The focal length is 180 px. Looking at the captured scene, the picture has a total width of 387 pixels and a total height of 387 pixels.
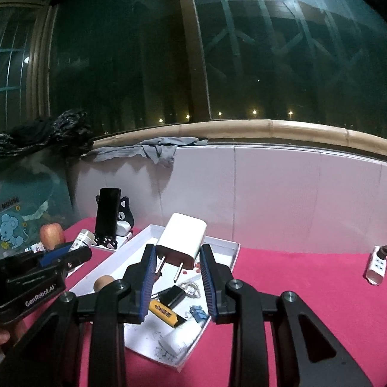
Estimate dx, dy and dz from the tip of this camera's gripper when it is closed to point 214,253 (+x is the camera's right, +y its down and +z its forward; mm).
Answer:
(62, 105, 306)

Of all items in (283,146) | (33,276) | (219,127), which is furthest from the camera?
(219,127)

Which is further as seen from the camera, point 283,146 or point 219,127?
point 219,127

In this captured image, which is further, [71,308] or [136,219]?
[136,219]

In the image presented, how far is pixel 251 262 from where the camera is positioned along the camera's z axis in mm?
392

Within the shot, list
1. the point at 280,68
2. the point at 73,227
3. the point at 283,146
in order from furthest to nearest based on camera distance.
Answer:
the point at 73,227, the point at 280,68, the point at 283,146

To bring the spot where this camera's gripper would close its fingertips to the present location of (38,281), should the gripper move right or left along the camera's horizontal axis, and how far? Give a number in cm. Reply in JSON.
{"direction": "left", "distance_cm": 11.7}

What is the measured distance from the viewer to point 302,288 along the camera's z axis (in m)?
0.29

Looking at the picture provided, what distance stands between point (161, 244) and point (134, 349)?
0.701ft

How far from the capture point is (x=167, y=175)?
0.46m

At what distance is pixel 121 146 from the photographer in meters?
0.50

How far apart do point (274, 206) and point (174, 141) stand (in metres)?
0.28

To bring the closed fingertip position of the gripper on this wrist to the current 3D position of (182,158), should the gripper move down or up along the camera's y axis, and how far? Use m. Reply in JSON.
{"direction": "up", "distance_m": 0.126}

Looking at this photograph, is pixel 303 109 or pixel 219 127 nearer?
pixel 219 127

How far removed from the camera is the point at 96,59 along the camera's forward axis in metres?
0.60

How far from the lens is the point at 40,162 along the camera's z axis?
0.43 m

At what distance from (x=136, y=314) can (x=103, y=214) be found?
1.540ft

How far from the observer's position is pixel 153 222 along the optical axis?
52.5 cm

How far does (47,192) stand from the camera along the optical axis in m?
0.46

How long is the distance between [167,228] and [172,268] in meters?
0.30

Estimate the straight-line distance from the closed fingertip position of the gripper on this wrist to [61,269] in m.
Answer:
0.12

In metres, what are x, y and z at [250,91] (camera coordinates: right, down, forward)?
(0.187, -0.321, 0.498)

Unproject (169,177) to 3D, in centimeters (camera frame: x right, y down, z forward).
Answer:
(-5.9, -4.1, 45.8)

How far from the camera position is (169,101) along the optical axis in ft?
1.85

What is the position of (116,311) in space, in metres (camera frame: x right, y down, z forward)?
(-0.031, 0.049, 0.059)

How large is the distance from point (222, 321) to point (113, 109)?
804 mm

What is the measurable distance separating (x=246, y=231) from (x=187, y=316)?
248 mm
